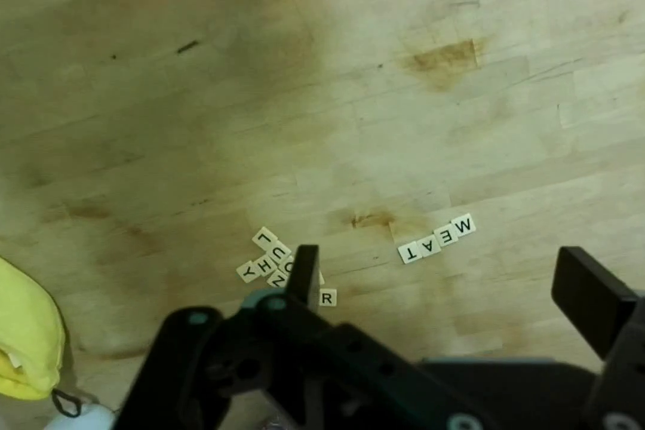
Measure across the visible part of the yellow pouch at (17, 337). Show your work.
Physical size ≈ 13.3 cm
Edges: (17, 268), (17, 398)
Size in the image = 398 - 268 = 130 px
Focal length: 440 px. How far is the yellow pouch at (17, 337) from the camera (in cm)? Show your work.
Distance from the camera = focal length · physical size / size in the image = 440 · 13.3 / 130 = 45.0 cm
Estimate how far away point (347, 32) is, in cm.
36.5
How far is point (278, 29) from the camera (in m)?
0.367
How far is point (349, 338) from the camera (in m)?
0.094
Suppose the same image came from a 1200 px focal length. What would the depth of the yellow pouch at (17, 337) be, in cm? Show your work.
Distance from the camera = focal length · physical size / size in the image = 1200 · 13.3 / 130 = 122.8 cm
